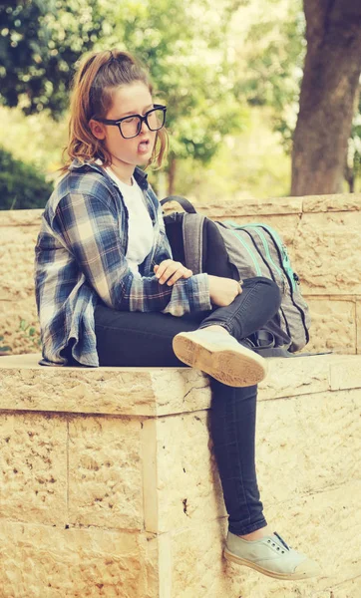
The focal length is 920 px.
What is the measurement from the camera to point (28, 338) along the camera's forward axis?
517cm

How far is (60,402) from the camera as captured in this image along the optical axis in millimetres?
3021

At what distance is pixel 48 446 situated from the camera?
307cm

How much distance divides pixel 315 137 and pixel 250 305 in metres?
5.95

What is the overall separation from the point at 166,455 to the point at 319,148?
6.45m

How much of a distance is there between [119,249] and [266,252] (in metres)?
0.90

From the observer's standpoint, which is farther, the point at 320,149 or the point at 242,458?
the point at 320,149

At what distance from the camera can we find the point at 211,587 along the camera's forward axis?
3117 millimetres

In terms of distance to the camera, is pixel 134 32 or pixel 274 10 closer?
pixel 134 32

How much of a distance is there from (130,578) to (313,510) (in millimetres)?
1005

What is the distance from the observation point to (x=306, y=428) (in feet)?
11.8

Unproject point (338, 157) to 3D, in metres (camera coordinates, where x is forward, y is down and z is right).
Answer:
(9.01, -1.38, 1.54)

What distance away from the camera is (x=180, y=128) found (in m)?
18.5

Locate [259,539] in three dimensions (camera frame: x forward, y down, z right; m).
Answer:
(3.00, 0.78, 0.26)

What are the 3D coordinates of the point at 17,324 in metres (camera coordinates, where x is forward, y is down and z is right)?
(5.18, 0.14, -0.92)

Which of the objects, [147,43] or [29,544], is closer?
[29,544]

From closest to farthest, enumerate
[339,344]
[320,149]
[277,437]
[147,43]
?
[277,437], [339,344], [320,149], [147,43]

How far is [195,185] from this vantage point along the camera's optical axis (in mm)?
34500

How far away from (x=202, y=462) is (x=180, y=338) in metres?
0.48

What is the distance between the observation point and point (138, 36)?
1579 centimetres

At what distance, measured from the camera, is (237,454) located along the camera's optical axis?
303 cm

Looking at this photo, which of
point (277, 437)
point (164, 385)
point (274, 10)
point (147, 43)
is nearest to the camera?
point (164, 385)

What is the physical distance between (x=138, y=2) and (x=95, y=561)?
15461 millimetres
